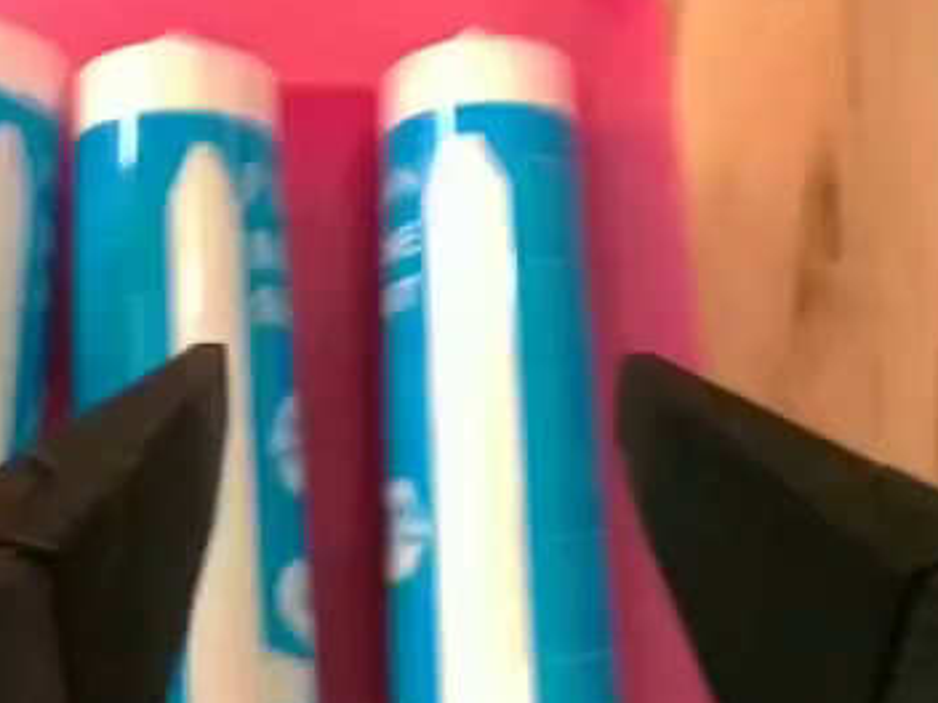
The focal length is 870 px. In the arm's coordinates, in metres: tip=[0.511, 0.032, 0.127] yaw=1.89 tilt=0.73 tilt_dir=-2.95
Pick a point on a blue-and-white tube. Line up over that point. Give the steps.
Blue-and-white tube: at (496, 597)
Spot straight below the gripper: (354, 485)
Offset right in the picture ≈ 0.023 m
Offset up in the picture ≈ -0.026 m
Picture right, in the arm's axes = (cos(yaw), sin(yaw)) = (cos(1.89), sin(1.89)) = (-0.314, 0.949)
Picture up, in the arm's axes = (-sin(yaw), cos(yaw)) = (-0.949, -0.314)
Move = offset right × picture right + offset up × picture up = 0.023 × (-0.314, 0.949) + (-0.026) × (-0.949, -0.314) = (0.017, 0.030) m
Goal = tip + move = (0.511, 0.032) + (0.017, 0.030) = (0.528, 0.062) m
Distance to move = √(0.017² + 0.030²) = 0.034 m
Lined up before the move (within 0.02 m)? 0.034 ≥ 0.02, so no
